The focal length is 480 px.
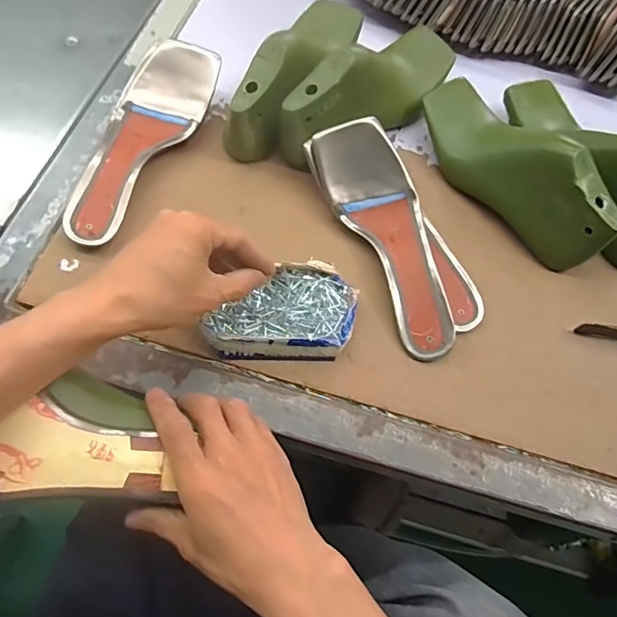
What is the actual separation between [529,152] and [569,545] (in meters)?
0.582

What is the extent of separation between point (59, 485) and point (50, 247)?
23.6 cm

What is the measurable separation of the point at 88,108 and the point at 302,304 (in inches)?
13.01

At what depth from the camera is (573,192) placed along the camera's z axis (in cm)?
42.6

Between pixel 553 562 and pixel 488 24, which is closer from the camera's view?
pixel 488 24

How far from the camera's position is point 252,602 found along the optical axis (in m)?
0.274

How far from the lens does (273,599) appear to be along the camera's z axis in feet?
0.879

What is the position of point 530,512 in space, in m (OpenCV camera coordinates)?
(0.181, 0.167, 0.389)

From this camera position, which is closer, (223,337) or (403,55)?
(223,337)

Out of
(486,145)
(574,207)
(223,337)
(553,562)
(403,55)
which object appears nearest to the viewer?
(223,337)

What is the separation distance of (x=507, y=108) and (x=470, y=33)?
0.130 meters

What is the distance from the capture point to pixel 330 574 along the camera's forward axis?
0.273 meters

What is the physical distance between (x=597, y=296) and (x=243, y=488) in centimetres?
38.0

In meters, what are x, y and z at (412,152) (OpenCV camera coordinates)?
(0.115, -0.173, 0.527)

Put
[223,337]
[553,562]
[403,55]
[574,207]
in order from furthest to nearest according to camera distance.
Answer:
1. [553,562]
2. [403,55]
3. [574,207]
4. [223,337]

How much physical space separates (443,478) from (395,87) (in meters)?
0.389

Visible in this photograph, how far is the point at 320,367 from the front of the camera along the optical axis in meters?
0.407

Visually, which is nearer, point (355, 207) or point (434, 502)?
point (355, 207)

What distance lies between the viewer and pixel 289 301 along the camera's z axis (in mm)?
414

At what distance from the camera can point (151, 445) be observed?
316 mm

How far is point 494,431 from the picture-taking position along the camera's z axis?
395 mm

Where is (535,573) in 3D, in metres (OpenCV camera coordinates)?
(0.492, 0.575, 1.031)

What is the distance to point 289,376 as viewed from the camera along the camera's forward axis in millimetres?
400
